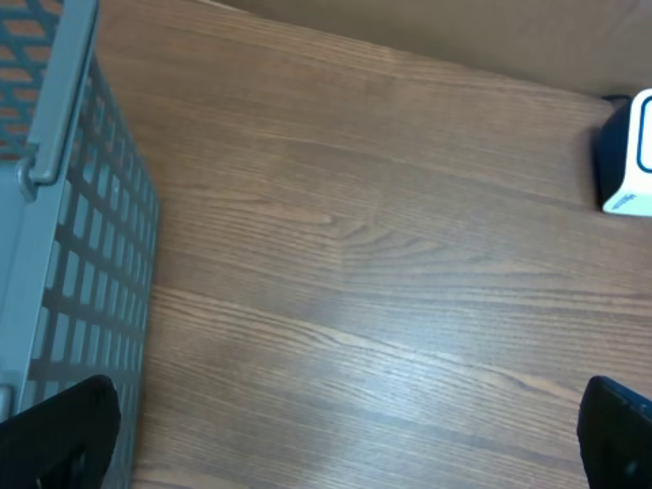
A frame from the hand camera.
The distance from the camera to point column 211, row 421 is 435 mm.
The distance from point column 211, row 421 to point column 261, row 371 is 67 mm.
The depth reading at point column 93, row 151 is 294 mm.
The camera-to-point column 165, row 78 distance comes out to 560 mm.
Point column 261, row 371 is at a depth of 451 mm.
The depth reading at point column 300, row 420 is 437 mm.
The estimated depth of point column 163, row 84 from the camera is 556 mm.
